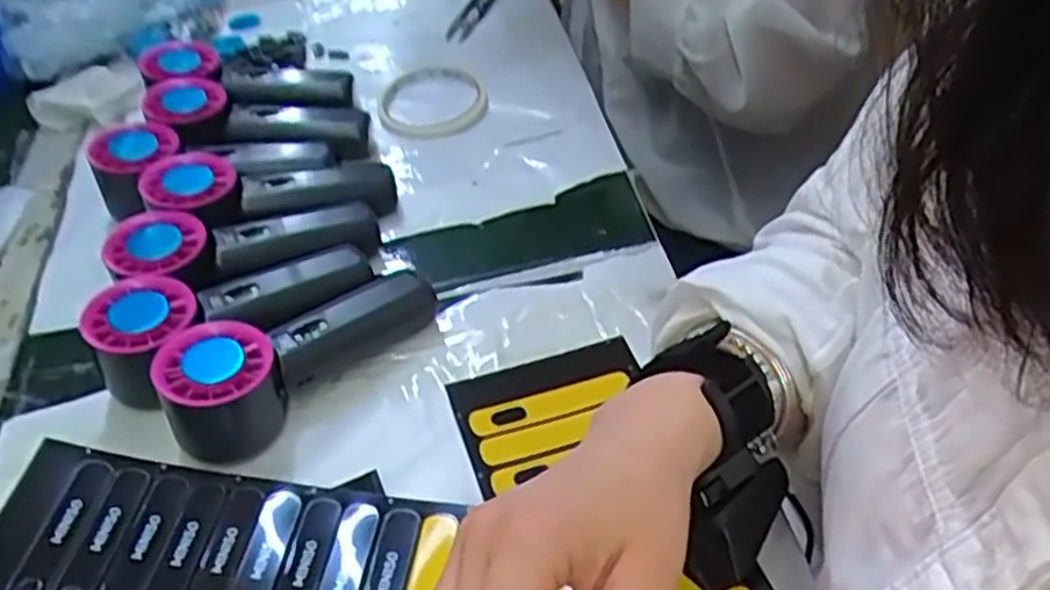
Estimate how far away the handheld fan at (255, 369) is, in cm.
45.5
